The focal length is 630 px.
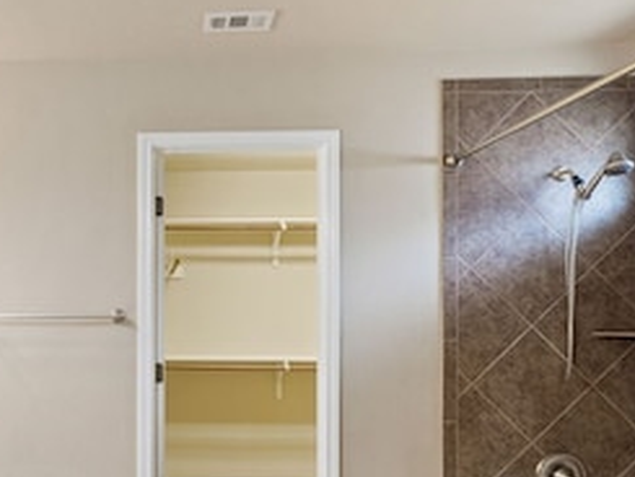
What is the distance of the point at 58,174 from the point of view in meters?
2.57

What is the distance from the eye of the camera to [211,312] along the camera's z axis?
4.67 m

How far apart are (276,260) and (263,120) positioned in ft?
6.94

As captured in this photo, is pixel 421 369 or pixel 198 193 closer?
pixel 421 369

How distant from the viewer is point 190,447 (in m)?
4.62

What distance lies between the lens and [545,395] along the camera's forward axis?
2940 millimetres

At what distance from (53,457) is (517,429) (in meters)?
1.95

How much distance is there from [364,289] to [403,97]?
83cm

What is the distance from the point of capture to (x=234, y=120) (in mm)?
2800

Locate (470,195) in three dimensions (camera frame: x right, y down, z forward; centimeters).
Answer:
(56, -15, 296)

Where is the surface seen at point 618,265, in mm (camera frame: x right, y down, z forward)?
(1132, 145, 3058)

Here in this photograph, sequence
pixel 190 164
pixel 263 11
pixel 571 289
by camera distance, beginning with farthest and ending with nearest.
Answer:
pixel 190 164 → pixel 571 289 → pixel 263 11

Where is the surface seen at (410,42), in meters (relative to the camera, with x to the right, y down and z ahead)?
(0.31, -0.78, 2.91)

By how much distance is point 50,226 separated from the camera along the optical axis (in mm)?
2534

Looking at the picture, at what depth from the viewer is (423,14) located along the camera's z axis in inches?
105

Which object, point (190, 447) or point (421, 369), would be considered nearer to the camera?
point (421, 369)

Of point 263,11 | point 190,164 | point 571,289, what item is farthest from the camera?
point 190,164

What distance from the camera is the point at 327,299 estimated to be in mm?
2791

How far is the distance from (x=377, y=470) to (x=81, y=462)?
4.14 ft

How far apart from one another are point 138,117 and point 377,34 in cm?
101

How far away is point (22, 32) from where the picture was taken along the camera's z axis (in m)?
2.34

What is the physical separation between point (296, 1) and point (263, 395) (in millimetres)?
3169

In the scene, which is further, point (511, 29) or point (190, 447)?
point (190, 447)
